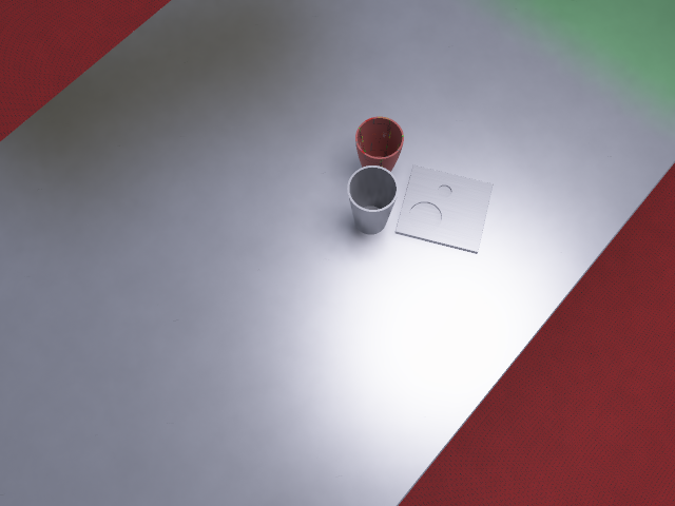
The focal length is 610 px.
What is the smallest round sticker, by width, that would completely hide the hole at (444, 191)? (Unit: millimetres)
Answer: 22 mm
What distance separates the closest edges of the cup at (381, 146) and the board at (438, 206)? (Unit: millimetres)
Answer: 30 mm
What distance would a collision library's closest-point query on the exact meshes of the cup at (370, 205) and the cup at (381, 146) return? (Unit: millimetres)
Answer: 21 mm
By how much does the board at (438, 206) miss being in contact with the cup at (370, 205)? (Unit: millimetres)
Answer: 16 mm
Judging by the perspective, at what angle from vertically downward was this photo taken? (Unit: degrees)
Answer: 20°
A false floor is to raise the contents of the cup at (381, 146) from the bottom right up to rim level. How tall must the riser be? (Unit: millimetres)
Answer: 92 mm
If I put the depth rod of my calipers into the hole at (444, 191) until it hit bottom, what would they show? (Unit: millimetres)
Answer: 4 mm
